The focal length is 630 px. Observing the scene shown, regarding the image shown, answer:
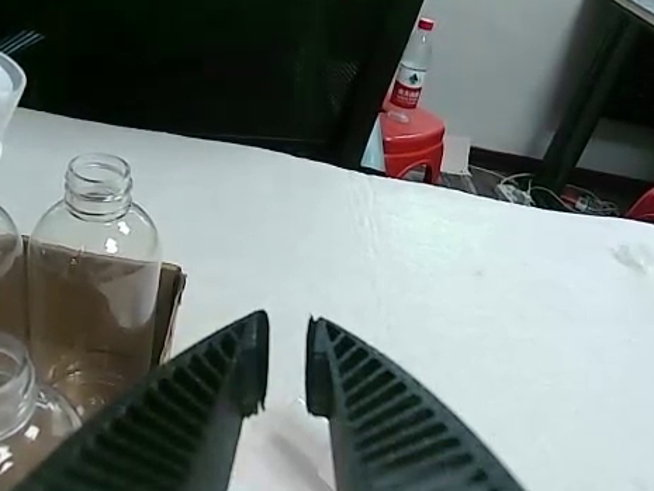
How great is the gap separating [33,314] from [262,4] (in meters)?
0.436

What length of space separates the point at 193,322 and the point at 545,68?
218.7 cm

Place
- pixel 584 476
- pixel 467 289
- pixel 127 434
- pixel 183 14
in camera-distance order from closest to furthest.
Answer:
pixel 127 434 → pixel 584 476 → pixel 467 289 → pixel 183 14

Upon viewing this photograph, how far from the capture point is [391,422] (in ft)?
0.341

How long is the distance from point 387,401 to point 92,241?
0.425ft

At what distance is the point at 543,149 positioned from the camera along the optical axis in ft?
7.909

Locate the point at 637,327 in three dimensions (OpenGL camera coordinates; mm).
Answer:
(195, -51, -408)

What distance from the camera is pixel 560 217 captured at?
0.502 metres

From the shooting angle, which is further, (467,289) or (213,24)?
(213,24)

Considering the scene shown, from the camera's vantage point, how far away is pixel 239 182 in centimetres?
42.8

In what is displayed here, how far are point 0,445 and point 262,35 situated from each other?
53.2 centimetres

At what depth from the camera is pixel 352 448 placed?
0.327ft

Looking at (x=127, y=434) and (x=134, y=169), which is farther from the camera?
(x=134, y=169)

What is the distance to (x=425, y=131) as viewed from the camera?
5.298 ft

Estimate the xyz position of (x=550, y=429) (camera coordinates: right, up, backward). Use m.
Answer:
(0.109, -0.090, -0.318)

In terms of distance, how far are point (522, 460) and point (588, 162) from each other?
2.194m

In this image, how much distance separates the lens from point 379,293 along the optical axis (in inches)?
14.62

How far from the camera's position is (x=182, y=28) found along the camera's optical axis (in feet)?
1.953

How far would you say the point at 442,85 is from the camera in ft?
7.478

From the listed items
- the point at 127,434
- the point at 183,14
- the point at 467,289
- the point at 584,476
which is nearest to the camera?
the point at 127,434

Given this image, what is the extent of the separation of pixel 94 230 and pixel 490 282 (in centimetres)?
27.4

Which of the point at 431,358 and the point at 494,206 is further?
the point at 494,206

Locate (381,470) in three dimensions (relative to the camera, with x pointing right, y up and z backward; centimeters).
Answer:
(0.8, -3.3, -9.3)
